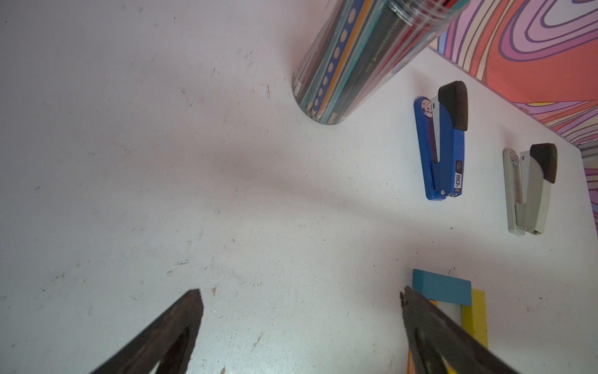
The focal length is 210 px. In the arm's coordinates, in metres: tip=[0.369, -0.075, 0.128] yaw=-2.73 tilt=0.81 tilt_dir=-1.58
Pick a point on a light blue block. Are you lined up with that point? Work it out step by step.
Light blue block: at (441, 288)
Where the gripper would land if lowered straight down: (253, 271)
Error right in the picture ≈ 0.225 m
Error up in the picture ≈ -0.029 m
Picture right, in the arm's axes = (cos(yaw), sin(yaw)) = (cos(-2.73), sin(-2.73)) = (-0.916, -0.400)
Picture up, in the arm's axes = (-sin(yaw), cos(yaw)) = (0.400, -0.916)
Move = error right * picture right + error up * picture up = 0.225 * (-0.916, -0.400) + (-0.029) * (0.400, -0.916) = (-0.218, -0.063) m
Goal = tip + move = (0.369, -0.075) + (-0.218, -0.063) = (0.151, -0.138) m
Distance to move = sqrt((-0.218)^2 + (-0.063)^2) = 0.227 m
Lined up (within 0.02 m)? 0.227 >= 0.02, so no
